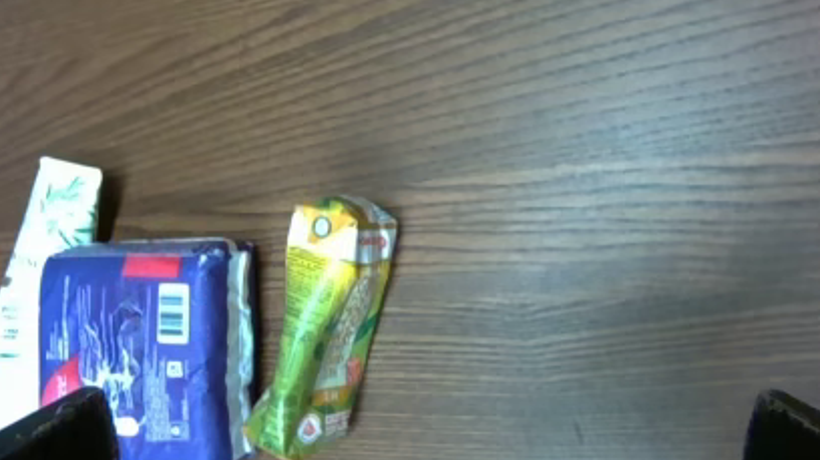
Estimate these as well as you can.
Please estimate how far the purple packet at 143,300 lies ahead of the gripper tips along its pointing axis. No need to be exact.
~24 centimetres
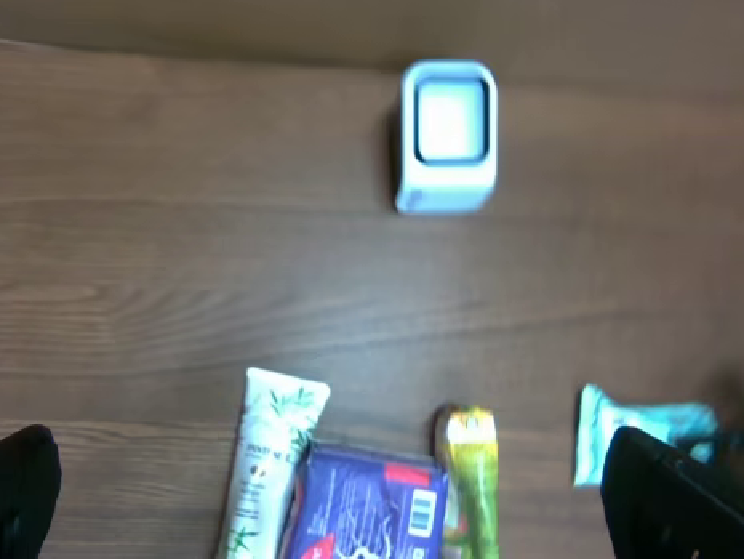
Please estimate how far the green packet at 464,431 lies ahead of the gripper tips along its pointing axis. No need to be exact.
~26 centimetres
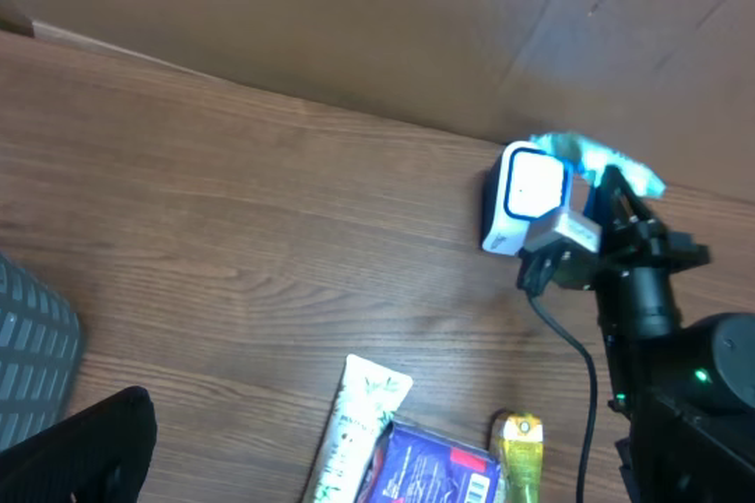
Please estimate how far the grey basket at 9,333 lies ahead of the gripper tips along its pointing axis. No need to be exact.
~20 centimetres
